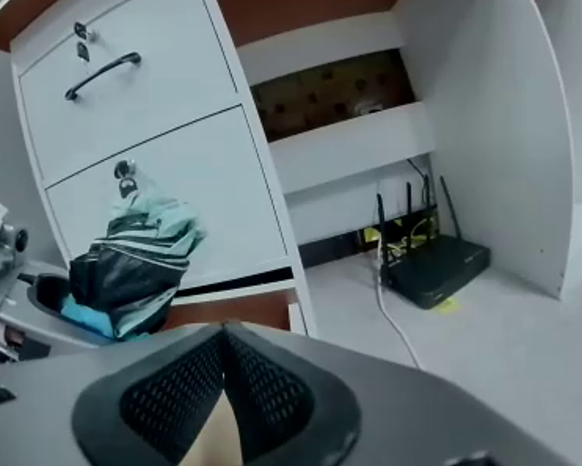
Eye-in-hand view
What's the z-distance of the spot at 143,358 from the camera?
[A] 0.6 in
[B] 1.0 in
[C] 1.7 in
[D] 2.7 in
[D]
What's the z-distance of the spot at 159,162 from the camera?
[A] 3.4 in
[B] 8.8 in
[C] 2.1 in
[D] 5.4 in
[B]
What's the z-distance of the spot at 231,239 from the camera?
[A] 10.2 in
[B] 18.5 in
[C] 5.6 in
[A]
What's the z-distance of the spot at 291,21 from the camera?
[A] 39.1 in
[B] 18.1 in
[B]
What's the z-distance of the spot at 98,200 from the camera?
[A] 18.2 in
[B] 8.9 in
[B]
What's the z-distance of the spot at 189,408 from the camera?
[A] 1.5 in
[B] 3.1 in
[B]
